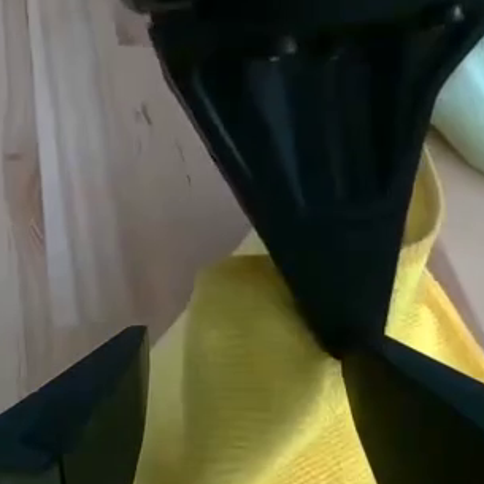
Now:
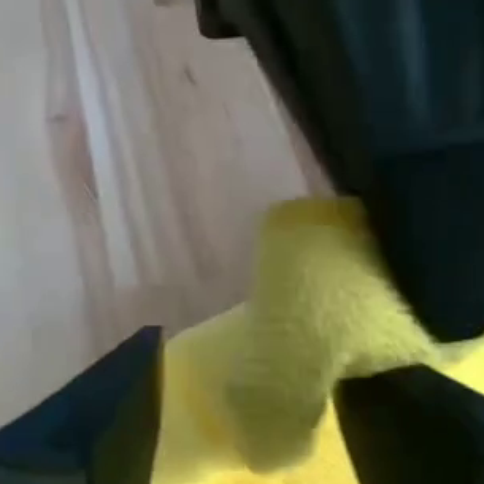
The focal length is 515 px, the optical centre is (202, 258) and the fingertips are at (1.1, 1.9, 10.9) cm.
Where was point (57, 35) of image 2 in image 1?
[20, 73]
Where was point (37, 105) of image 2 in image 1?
out of view
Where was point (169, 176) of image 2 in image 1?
[116, 215]
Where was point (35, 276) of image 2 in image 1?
out of view
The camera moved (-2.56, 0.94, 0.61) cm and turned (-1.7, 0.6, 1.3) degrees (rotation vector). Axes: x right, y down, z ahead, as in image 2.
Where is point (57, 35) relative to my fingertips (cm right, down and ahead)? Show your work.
Match in image 1: (20, 73)
Lens distortion: small
With the camera's turn undone = (20, 73) rotated by (1.7, -0.6, -1.3) degrees = (7, 59)
Shift in x = 7 - 57 = -50 px
Pixels from centre = 7 - 202 = -195 px
Depth = (focal length * move right - pixels from centre * move ahead) / shift = (515 * (-2.56) - (-195) * 0.61) / (-50) = (-1318.4 - (-118.95)) / (-50) = -1199.45 / (-50) = 24.0 cm
Right of the camera = (x - centre x) * depth / focal length = (57 - 202) * 24.0 / 515 = -6.8 cm
Down from the camera = (y - centre y) * depth / focal length = (35 - 258) * 24.0 / 515 = -10.4 cm
From the fingertips = (right, down, depth) - fingertips = (-6.8, -10.4, 24.0) - (1.1, 1.9, 10.9) = (-7.9, -12.3, 13.1) cm
Between the fingers? no
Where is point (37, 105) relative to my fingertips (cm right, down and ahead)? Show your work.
Match in image 1: out of view, so can't triangulate
Estimated depth ≈ 21.7 cm
Right of the camera = (x - centre x) * depth / focal length = (37 - 202) * 21.7 / 515 = -7.0 cm
Down from the camera = (y - centre y) * depth / focal length = (105 - 258) * 21.7 / 515 = -6.4 cm
From the fingertips = (right, down, depth) - fingertips = (-7.0, -6.4, 21.7) - (1.1, 1.9, 10.9) = (-8.1, -8.3, 10.8) cm
Between the fingers? no
